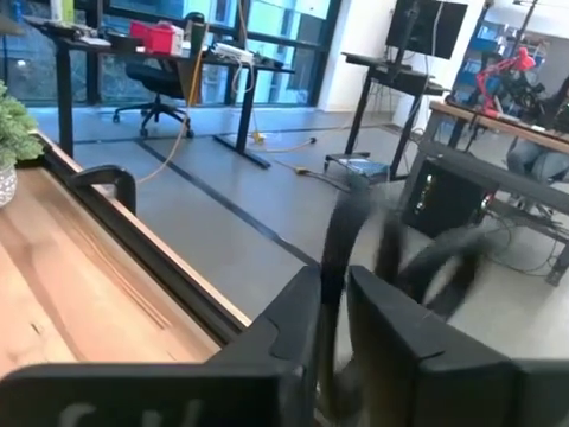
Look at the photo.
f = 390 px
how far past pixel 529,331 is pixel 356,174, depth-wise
Roughly 1.10 meters.
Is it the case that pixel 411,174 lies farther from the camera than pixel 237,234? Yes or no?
Yes.
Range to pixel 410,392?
Roughly 0.06 meters.
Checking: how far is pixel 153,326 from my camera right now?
Roughly 0.34 meters.
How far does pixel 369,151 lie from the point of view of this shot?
Roughly 3.60 meters.
